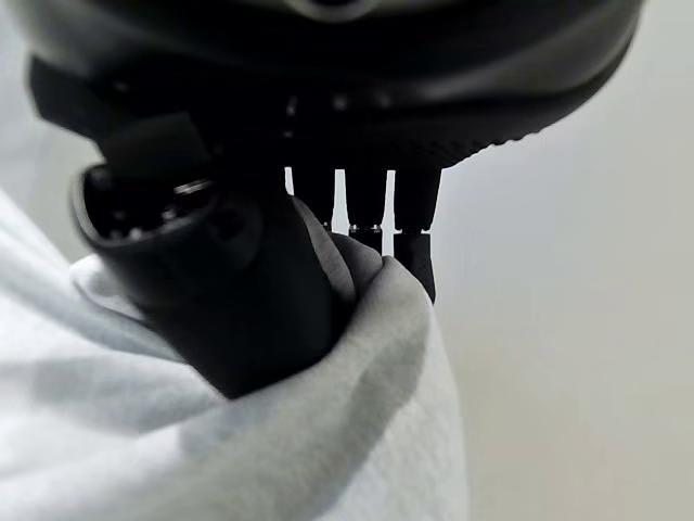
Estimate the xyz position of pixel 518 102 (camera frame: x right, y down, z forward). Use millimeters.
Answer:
(32, -31, 61)

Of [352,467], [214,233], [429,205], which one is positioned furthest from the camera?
[429,205]

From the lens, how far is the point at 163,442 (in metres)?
0.09

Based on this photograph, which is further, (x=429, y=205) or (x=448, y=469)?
(x=429, y=205)

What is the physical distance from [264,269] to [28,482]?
0.423 ft

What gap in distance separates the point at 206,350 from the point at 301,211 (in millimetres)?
38

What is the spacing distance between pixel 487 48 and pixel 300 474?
3.60 inches

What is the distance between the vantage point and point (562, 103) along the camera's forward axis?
0.211 ft

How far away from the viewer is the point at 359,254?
4.01 inches

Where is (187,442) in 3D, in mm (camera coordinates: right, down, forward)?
(-40, 43, 82)

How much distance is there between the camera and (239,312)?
0.224 feet

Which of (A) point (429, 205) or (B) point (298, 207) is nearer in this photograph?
(B) point (298, 207)

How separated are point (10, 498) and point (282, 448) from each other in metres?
0.12

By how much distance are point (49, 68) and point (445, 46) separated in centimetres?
6.5

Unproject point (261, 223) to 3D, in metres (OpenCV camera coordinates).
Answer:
(-0.016, -0.009, 0.063)

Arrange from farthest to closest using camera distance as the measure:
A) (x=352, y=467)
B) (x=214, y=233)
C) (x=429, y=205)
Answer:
(x=429, y=205) → (x=352, y=467) → (x=214, y=233)

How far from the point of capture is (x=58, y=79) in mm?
55

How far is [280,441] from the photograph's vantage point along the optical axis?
7.5 centimetres

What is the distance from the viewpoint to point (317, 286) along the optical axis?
76 mm

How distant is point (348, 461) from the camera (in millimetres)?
79

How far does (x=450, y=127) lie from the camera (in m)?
0.07

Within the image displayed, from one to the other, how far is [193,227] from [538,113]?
0.07 meters
